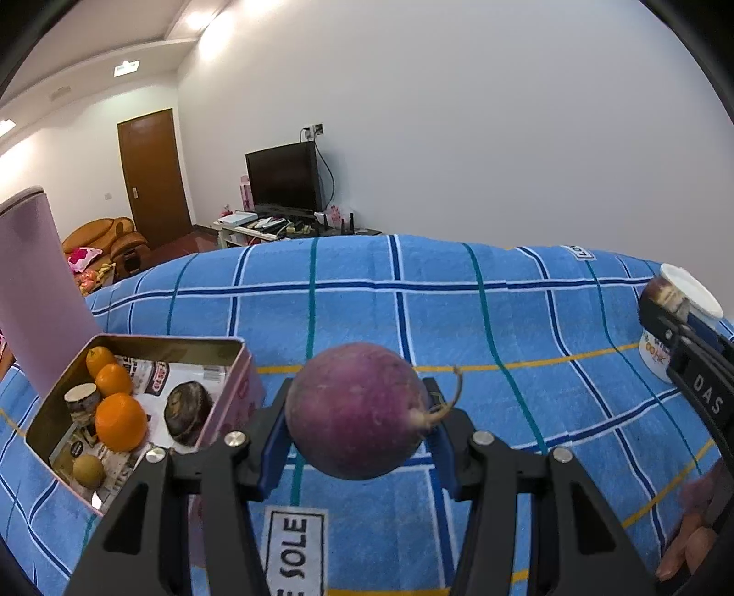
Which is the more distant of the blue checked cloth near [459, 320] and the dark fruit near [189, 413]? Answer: blue checked cloth
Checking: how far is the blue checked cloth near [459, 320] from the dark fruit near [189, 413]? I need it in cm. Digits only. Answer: 22.5
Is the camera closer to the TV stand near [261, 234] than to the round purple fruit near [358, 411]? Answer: No
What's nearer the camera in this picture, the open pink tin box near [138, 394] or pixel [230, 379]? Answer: pixel [230, 379]
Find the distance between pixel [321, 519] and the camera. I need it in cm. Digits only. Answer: 11.8
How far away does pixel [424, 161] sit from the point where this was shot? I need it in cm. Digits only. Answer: 115.1
